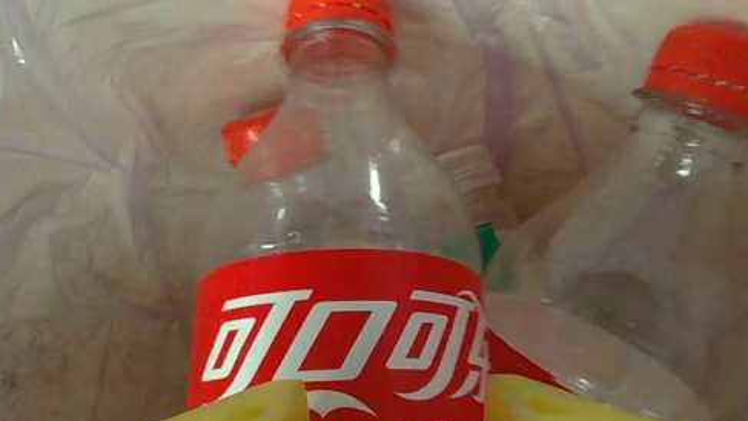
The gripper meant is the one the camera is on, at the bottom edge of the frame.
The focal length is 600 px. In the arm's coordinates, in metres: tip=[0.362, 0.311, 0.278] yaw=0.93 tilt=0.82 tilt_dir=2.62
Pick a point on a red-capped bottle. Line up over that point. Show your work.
Red-capped bottle: pixel (341, 257)
Spot straight below the gripper: (396, 407)
Gap right in the image ≈ -0.008 m
Gap up in the image ≈ 0.024 m
Image right, in the arm's axes = (cos(yaw), sin(yaw)) = (cos(0.93), sin(0.93)) = (0.598, 0.802)
Image up, in the arm's axes = (-sin(yaw), cos(yaw)) = (-0.802, 0.598)
Move = gap right × image right + gap up × image up = -0.008 × (0.598, 0.802) + 0.024 × (-0.802, 0.598) = (-0.024, 0.008) m
New position = tip + move = (0.362, 0.311) + (-0.024, 0.008) = (0.338, 0.319) m
Distance to move = √((-0.024)² + 0.008²) = 0.025 m
Already lined up (within 0.02 m)? 0.025 ≥ 0.02, so no
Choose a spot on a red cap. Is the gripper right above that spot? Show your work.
Red cap: pixel (730, 68)
Spot straight below the gripper: (396, 407)
Gap right in the image ≈ 0.074 m
Gap up in the image ≈ 0.069 m
Image right, in the arm's axes = (cos(yaw), sin(yaw)) = (cos(0.93), sin(0.93)) = (0.598, 0.802)
Image up, in the arm's axes = (-sin(yaw), cos(yaw)) = (-0.802, 0.598)
Move = gap right × image right + gap up × image up = 0.074 × (0.598, 0.802) + 0.069 × (-0.802, 0.598) = (-0.011, 0.101) m
New position = tip + move = (0.362, 0.311) + (-0.011, 0.101) = (0.351, 0.412) m
Distance to move = √((-0.011)² + 0.101²) = 0.102 m
Lined up (within 0.02 m)? 0.102 ≥ 0.02, so no
